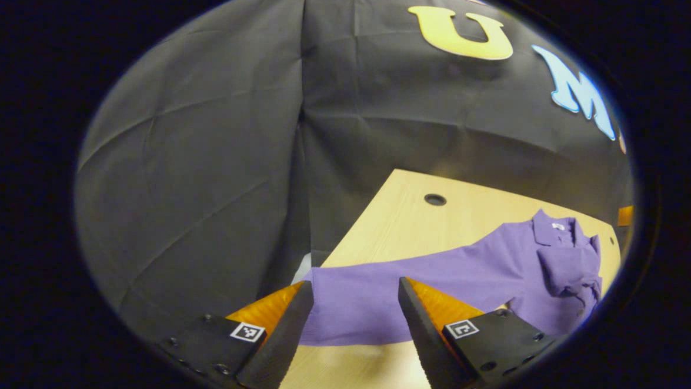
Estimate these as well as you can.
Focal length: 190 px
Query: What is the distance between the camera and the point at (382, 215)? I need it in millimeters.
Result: Roughly 416 millimeters
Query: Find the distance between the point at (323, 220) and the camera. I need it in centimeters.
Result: Roughly 102.1 centimeters
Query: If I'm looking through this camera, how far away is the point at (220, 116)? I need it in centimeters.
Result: Roughly 44.6 centimeters
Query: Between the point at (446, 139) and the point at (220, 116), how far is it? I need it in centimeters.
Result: Roughly 71.6 centimeters
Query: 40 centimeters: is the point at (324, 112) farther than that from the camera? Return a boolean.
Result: True
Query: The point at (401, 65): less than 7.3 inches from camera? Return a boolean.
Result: False
